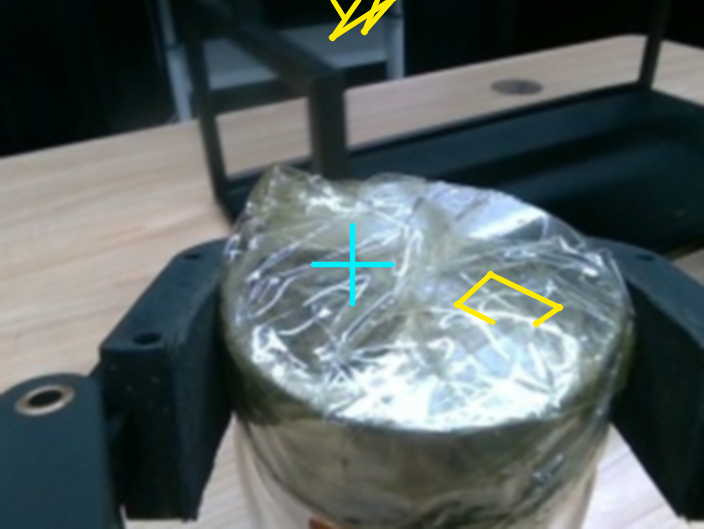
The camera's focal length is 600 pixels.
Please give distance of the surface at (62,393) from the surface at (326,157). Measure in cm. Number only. 12.4
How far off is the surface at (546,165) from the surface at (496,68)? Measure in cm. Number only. 23.5
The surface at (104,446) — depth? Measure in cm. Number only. 6.2
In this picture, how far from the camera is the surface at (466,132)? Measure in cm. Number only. 40.7
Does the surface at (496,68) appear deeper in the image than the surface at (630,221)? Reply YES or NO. YES
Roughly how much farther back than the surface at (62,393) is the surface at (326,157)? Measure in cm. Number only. 11.1
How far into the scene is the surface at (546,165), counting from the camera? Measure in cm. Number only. 36.0
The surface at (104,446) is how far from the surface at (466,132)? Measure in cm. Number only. 37.7
